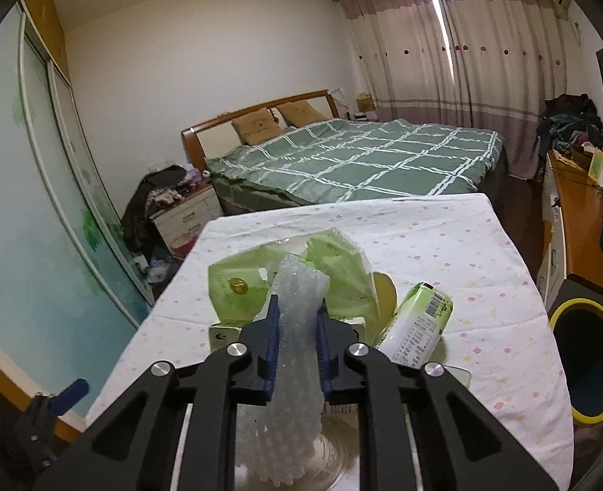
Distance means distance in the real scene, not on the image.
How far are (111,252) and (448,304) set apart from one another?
1716 millimetres

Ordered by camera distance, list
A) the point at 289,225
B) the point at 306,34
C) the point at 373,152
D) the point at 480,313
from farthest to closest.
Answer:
the point at 306,34 > the point at 373,152 > the point at 289,225 > the point at 480,313

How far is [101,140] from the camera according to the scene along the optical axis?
1525mm

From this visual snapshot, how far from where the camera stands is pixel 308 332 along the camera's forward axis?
0.396 feet

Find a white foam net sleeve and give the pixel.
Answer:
[298,384]

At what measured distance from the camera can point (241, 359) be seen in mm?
73

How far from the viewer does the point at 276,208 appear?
1357 mm

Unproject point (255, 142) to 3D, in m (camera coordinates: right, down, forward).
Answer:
(-0.436, -0.990, 2.197)

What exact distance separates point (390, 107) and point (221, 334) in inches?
139.31

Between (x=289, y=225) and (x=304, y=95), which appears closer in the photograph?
(x=289, y=225)

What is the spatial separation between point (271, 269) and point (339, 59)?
3.730 meters

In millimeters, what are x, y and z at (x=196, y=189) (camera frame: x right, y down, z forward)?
(-907, -481, 1959)

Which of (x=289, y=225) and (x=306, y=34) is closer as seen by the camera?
(x=289, y=225)

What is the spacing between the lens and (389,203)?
0.460 m

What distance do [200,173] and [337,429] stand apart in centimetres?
230.2

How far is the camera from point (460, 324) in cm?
23.5

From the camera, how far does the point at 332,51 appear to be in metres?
2.619

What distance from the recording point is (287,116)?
244.4 cm

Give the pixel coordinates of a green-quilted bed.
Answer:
(358, 161)
